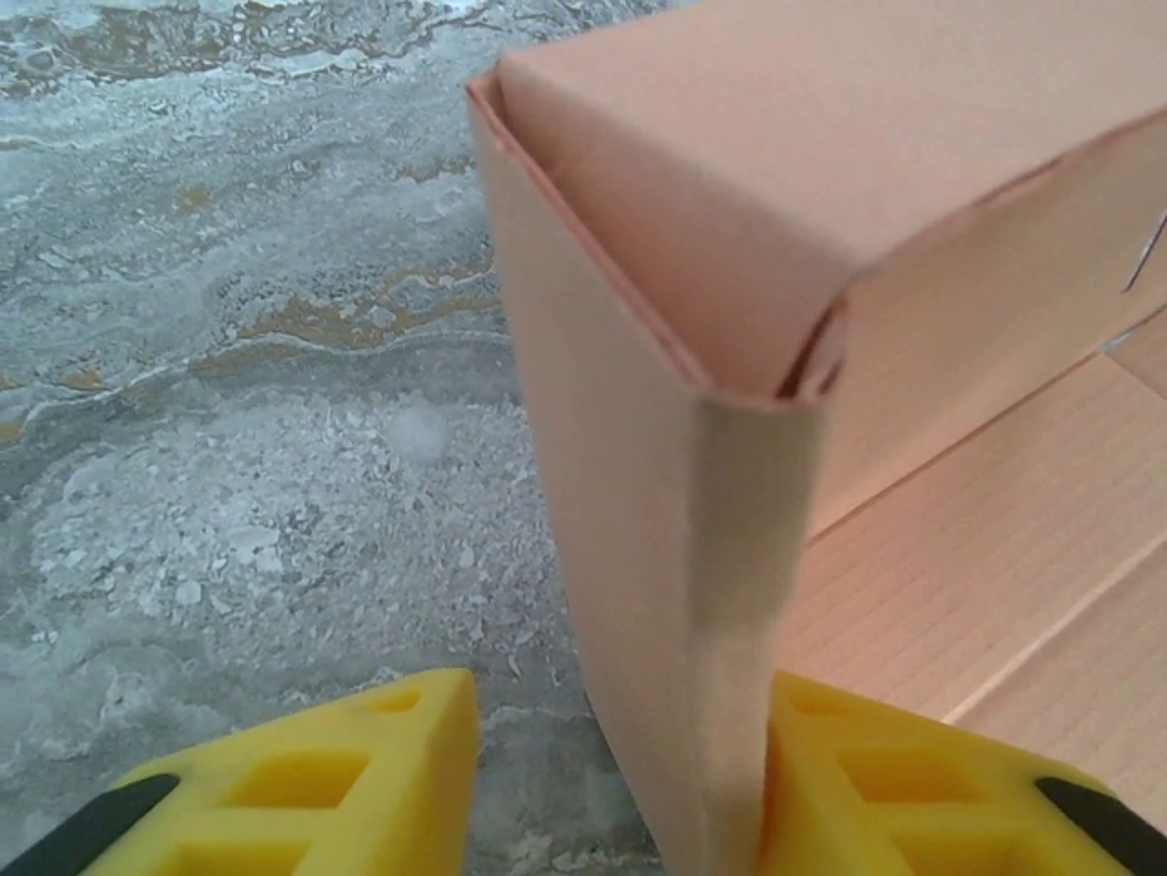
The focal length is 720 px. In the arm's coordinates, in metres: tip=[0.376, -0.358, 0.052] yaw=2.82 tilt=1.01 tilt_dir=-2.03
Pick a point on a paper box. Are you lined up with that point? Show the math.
Paper box: pixel (766, 201)
Where the gripper would land if lowered vertically: (602, 708)
Offset right in the image ≈ -0.003 m
Offset up in the image ≈ 0.020 m
Image right, in the arm's axes = (cos(yaw), sin(yaw)) = (cos(2.82), sin(2.82)) = (-0.949, 0.316)
Image up, in the arm's axes = (-sin(yaw), cos(yaw)) = (-0.316, -0.949)
Move = offset right * image right + offset up * image up = -0.003 * (-0.949, 0.316) + 0.020 * (-0.316, -0.949) = (-0.003, -0.020) m
Goal = tip + move = (0.376, -0.358) + (-0.003, -0.020) = (0.373, -0.378) m
Distance to move = sqrt((-0.003)^2 + (-0.020)^2) = 0.02022 m
Lined up (within 0.02 m)? 0.02022 >= 0.02, so no
